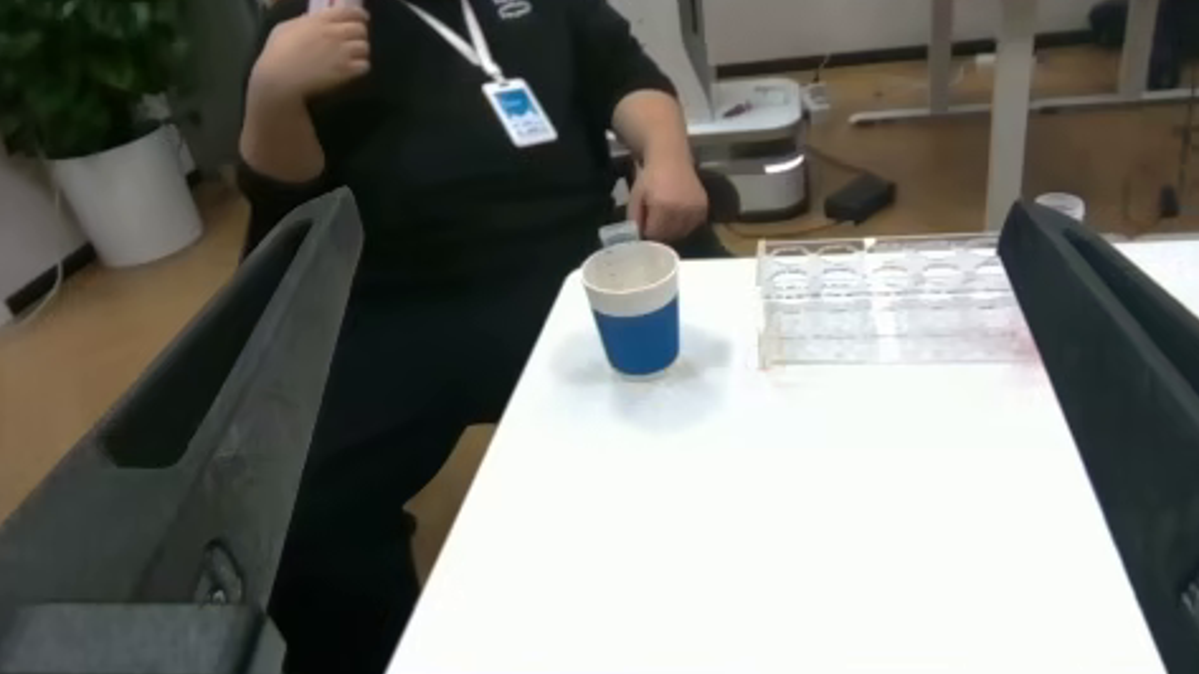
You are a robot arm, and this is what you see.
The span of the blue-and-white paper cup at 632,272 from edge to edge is 6.4 centimeters.
